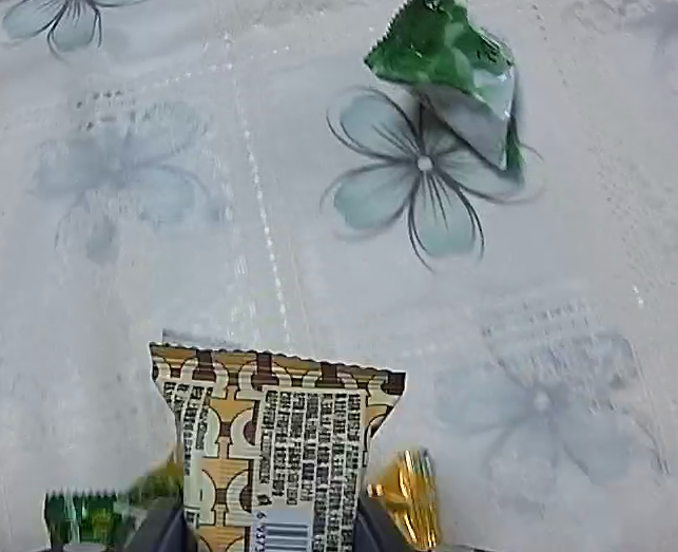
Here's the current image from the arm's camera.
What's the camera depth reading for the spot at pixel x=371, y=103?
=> The spot at pixel x=371, y=103 sits about 30.4 cm away.
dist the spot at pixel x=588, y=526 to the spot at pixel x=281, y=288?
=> Roughly 13.7 cm in a straight line.
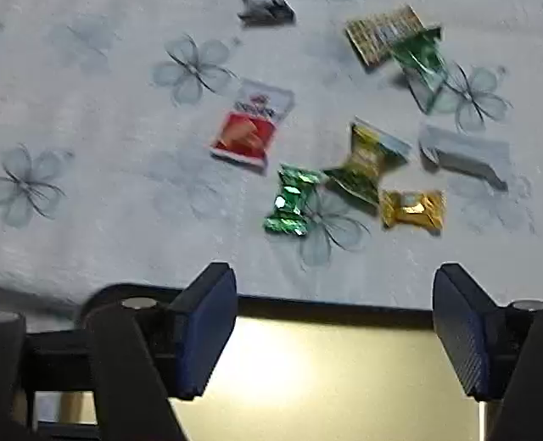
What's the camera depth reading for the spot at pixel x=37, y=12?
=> The spot at pixel x=37, y=12 sits about 59.4 cm away.
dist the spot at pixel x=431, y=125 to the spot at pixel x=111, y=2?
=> Roughly 33.6 cm in a straight line.
